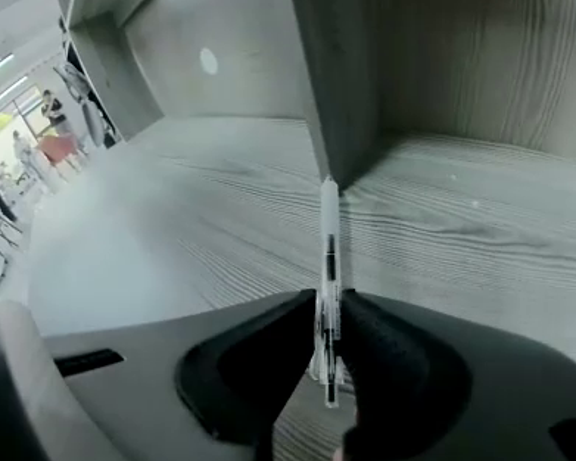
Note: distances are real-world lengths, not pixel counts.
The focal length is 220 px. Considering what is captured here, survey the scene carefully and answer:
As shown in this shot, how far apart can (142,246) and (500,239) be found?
327 millimetres

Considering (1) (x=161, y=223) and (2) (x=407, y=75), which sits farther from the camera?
(1) (x=161, y=223)

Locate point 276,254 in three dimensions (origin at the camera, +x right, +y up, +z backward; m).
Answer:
(-0.009, -0.018, -0.176)

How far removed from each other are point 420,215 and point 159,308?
0.221m

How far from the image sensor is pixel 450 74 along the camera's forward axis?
5.59 inches

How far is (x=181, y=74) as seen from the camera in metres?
0.386

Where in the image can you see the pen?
[327,284]

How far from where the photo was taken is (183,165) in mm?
319

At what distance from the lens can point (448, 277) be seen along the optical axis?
0.118 meters

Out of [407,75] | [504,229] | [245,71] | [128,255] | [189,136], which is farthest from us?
[189,136]

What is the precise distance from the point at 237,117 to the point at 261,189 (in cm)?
23.4

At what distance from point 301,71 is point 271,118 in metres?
0.242

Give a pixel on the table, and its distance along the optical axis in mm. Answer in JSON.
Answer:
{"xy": [155, 226], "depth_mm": 249}

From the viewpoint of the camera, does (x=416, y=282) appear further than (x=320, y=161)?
No

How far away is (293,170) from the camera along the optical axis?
23.0 centimetres

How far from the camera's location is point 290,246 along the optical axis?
0.175 m

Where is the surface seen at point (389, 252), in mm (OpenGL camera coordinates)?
(68, -17, -143)

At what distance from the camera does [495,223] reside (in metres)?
0.121

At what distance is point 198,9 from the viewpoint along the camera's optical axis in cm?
23.8
